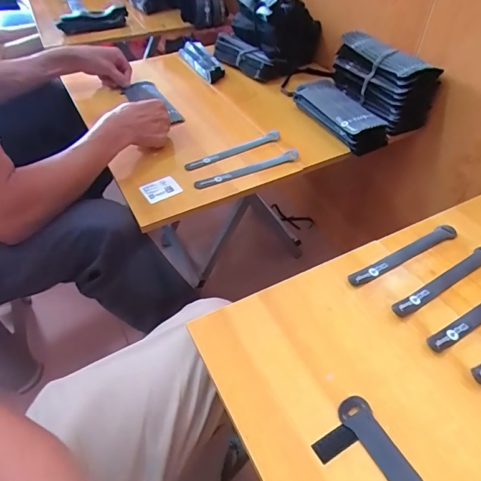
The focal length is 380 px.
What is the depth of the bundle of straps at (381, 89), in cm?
76.2
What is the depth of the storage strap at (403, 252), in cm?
52.9
